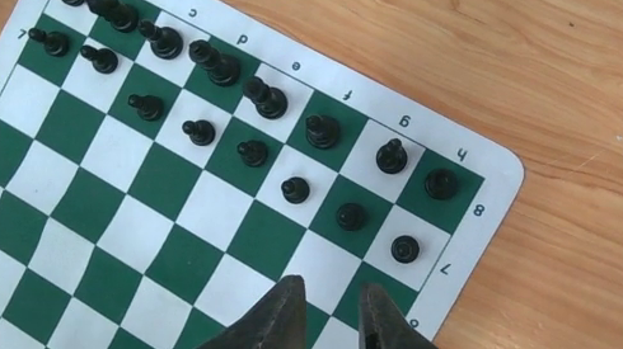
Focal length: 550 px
Q1. Whether the green-and-white checkered board at pixel (101, 239) is to the gripper's right. Answer in JSON.
A1. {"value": false}

Q2. How far must you still advance to be level with the green-and-white checkered board at pixel (101, 239)? Use centimeters. Answer in JSON.
A2. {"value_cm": 12.7}

